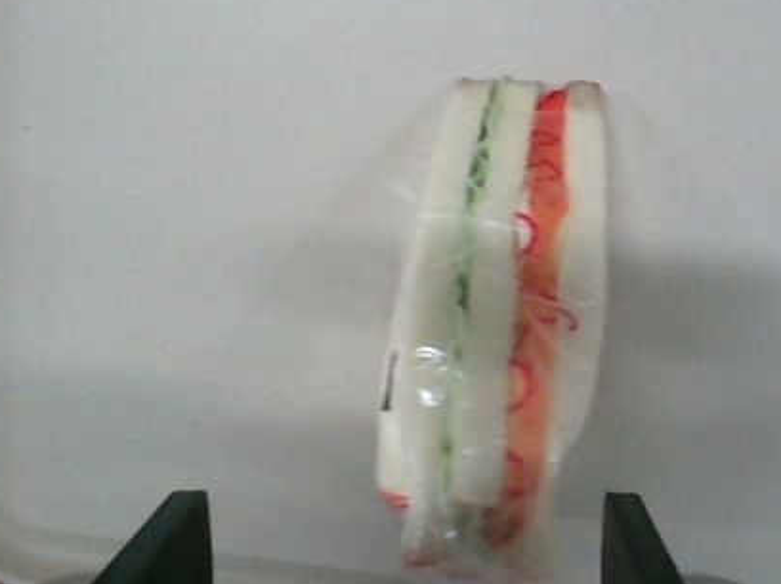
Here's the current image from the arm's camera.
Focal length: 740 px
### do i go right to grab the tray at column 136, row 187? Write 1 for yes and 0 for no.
0

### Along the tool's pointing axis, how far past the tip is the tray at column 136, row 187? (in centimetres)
10.0 centimetres from the fingertips.

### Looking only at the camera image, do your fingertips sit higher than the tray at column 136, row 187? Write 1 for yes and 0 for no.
0.

